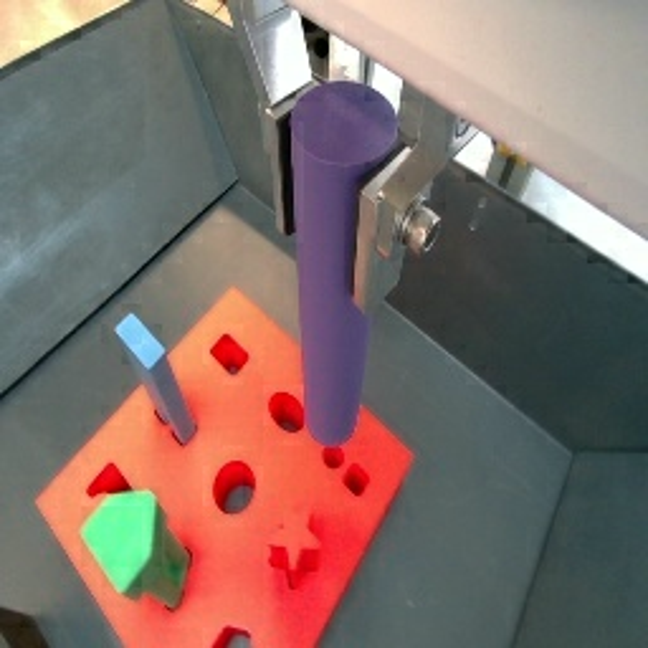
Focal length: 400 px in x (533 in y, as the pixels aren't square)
Estimate depth: the surface at <249, 593>. Report lengths in centimetres. Leave out the unit.
=> 30
What's the range from the camera to the surface at <77, 267> (centimetres)? Leave out the unit.
=> 45
For the surface at <24, 292> and the surface at <269, 535>, how much farther from the camera is the first (centimetres)? Leave out the unit.
=> 11
For this image, determine the depth of the surface at <107, 39>. Report lengths in centimetres. Leave out the unit.
=> 48
What's the camera depth reading for the surface at <256, 348> (centimetres)? Leave out the unit.
=> 40
Work out how far the surface at <608, 317> is from the camera's viewpoint. Report lengths in centimetres. Leave out the unit.
=> 33
